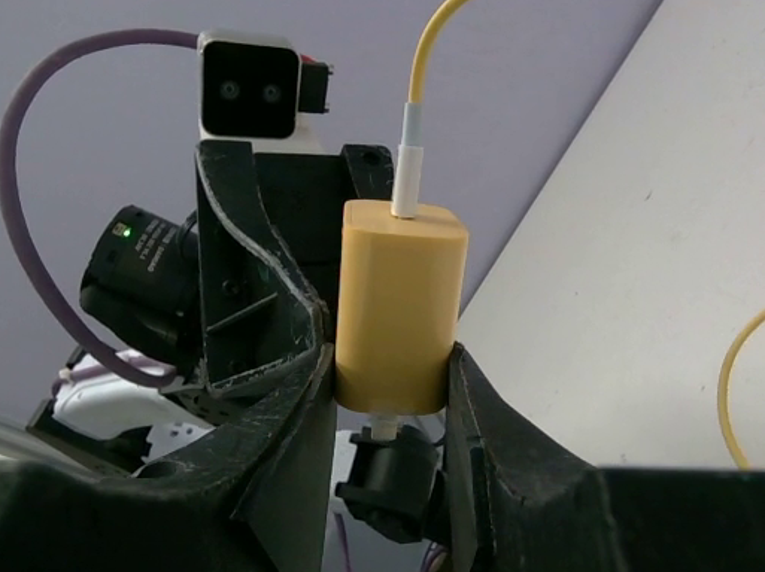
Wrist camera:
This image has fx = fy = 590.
**Hey, how wide's the yellow plug block? Give it in inches.**
~1.0 inches

**real length of the yellow plug block? Give it in inches.**
~1.7 inches

**From this vantage point, how far off is the yellow plug block? Give it in inches.**
~4.9 inches

